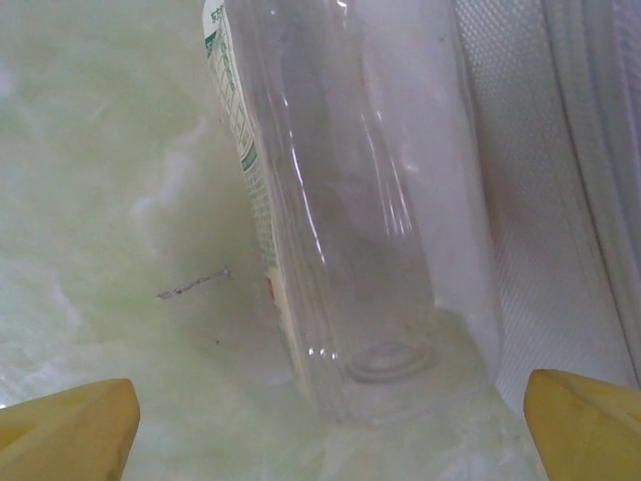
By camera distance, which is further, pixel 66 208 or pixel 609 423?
pixel 66 208

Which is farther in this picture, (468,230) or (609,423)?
(468,230)

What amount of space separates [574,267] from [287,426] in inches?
4.78

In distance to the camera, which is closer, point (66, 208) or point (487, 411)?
point (66, 208)

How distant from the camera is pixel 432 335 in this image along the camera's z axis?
0.105 metres

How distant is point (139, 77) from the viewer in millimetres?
128

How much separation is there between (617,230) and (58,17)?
16.5cm

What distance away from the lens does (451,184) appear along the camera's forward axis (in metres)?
0.102

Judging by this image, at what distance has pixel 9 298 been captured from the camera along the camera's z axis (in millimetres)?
124

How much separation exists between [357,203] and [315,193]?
0.035 ft

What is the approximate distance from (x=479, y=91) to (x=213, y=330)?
0.117 meters

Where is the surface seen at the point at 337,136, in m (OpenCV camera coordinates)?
(0.003, -0.025, 0.094)

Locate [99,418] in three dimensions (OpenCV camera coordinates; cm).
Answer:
(-4.7, 3.7, 8.1)

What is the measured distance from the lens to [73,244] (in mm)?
128

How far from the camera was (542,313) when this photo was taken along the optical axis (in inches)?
4.71

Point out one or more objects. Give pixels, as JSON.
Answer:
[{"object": "clear bottle", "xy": [361, 200]}]

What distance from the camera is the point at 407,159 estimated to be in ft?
0.326

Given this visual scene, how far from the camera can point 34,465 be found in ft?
0.209
